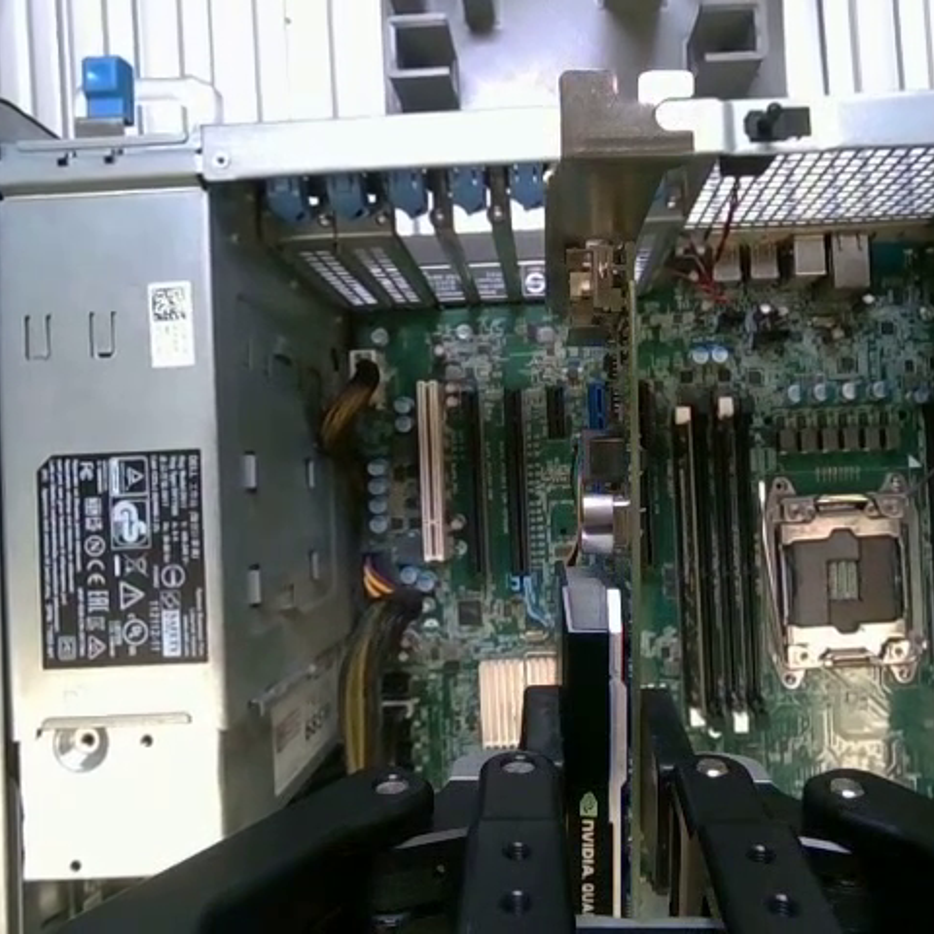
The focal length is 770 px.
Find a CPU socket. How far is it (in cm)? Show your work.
Location: (839, 549)
Opposite edges: (837, 493), (849, 665)
Span in pixels = √((849 - 837)² + (665 - 493)²) = 172 px
True span ≈ 8.4 cm
Depth = focal length · true span / span in pixels = 770 · 8.4 / 172 = 37.6 cm
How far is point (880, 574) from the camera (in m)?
0.371
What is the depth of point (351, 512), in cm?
36.9
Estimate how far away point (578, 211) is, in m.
0.151
